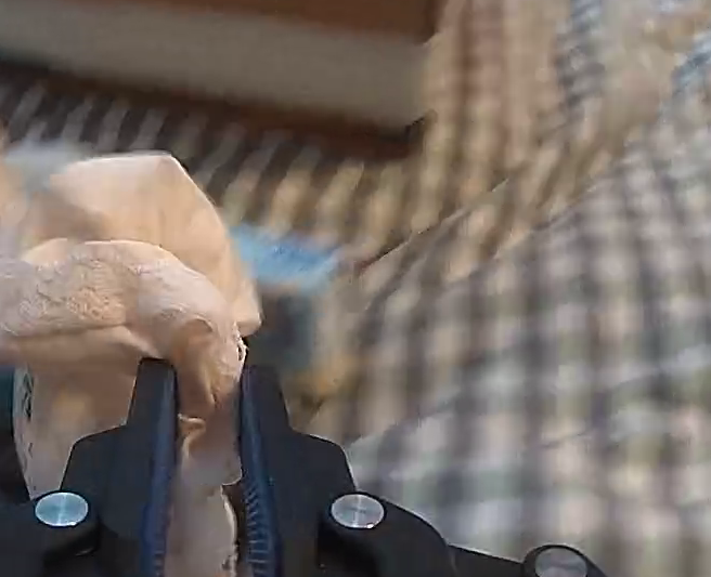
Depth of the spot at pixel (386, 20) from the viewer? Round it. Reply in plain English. From where the picture was taken, the spot at pixel (386, 20) is about 8 inches away.
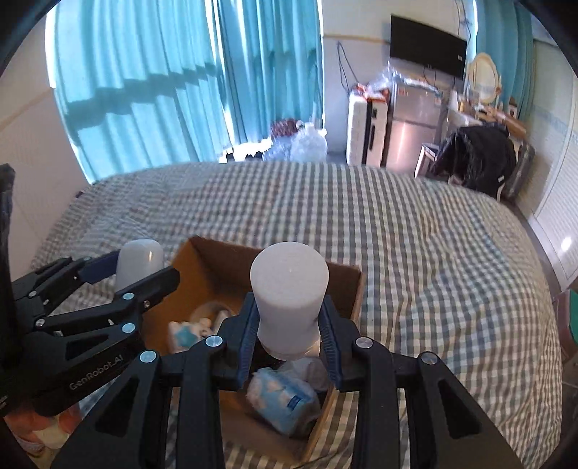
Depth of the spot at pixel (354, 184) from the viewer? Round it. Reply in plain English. From where the picture was taken, the spot at pixel (354, 184) is about 17 inches away.
